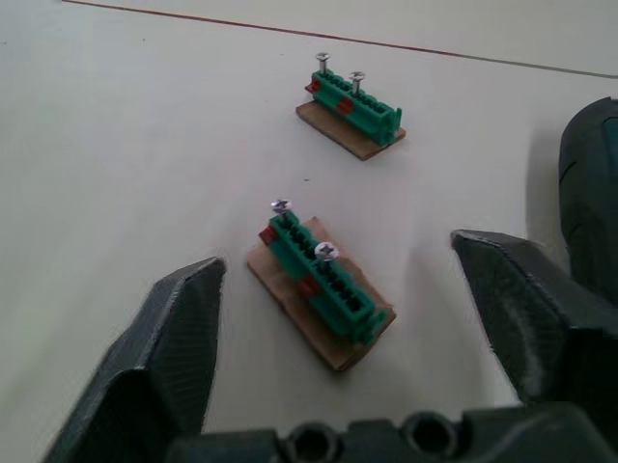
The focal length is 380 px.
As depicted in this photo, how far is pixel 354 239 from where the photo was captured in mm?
125

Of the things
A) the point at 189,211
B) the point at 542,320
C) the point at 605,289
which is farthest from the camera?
the point at 189,211

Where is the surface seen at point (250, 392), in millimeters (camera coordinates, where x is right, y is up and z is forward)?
(-15, -41, 96)

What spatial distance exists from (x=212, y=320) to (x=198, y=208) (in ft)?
0.165

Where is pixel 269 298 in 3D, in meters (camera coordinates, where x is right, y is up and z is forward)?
(-0.012, -0.020, 0.115)

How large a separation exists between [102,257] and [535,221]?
14.8 centimetres

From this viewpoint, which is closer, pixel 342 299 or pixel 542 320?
pixel 542 320

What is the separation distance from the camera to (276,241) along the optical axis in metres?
0.112

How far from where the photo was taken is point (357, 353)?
0.334ft

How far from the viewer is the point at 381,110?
5.89 inches

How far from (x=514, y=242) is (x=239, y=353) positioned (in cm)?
7.3

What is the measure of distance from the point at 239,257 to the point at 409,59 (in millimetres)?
142

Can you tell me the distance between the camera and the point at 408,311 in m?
0.111

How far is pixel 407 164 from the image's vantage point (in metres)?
0.148

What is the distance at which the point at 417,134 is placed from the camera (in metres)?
0.159

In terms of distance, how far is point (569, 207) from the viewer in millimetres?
118

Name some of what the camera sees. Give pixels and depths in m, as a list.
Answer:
- green screw strip (323,274): 0.101 m

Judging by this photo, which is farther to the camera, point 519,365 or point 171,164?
point 171,164
